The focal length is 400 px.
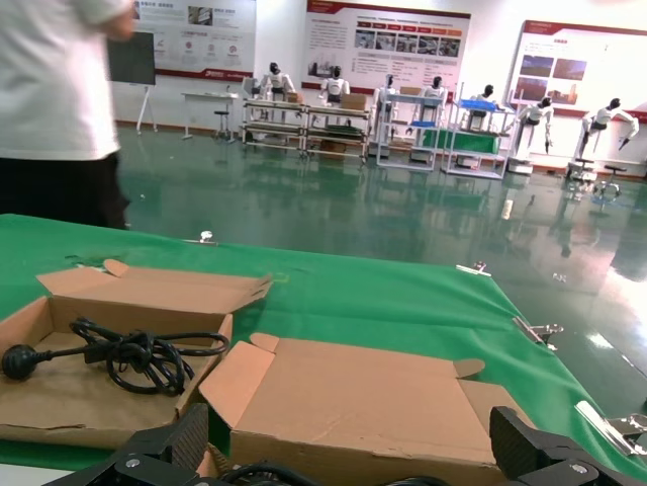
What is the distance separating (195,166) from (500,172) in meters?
4.214

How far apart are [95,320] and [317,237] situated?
270.7 centimetres

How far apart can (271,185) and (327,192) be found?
616 millimetres

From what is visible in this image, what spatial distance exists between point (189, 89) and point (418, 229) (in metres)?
4.408

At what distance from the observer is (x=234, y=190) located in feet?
13.396

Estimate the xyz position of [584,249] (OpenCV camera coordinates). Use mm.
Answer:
(2343, 35, 3548)

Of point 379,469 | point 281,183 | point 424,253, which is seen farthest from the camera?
point 281,183

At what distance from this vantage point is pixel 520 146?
5.872 meters

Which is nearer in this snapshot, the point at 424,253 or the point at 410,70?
the point at 424,253

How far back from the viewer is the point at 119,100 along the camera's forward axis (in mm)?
6039

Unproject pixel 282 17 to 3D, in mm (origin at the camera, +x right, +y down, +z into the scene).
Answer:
(-631, -3332, 5751)

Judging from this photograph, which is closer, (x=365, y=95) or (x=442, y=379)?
(x=442, y=379)

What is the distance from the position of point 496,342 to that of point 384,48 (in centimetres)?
613.3

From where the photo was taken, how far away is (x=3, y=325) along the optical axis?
1.412ft

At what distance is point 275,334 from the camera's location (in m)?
0.562

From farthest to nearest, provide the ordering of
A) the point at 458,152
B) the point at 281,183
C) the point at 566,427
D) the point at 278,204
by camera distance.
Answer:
the point at 458,152 → the point at 281,183 → the point at 278,204 → the point at 566,427

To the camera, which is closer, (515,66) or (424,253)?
(424,253)

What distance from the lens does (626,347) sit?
7.117 feet

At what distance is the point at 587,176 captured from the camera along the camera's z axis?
589.6cm

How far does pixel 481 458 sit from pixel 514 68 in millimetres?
6665

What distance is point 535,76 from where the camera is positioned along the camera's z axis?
5762mm

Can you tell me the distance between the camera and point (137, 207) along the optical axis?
340.2cm

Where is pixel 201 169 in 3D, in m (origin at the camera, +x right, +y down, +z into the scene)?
(-1.447, -0.888, 4.619)
